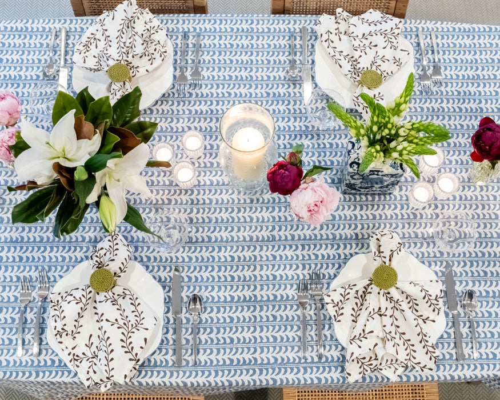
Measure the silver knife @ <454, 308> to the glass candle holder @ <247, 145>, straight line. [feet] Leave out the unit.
2.0
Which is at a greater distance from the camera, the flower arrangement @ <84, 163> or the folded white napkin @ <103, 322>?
folded white napkin
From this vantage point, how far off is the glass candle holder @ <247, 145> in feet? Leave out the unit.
4.6
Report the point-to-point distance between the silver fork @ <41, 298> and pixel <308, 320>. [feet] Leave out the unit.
2.1
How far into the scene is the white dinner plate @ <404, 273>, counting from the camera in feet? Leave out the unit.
4.8
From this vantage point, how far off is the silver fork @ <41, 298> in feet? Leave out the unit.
4.7
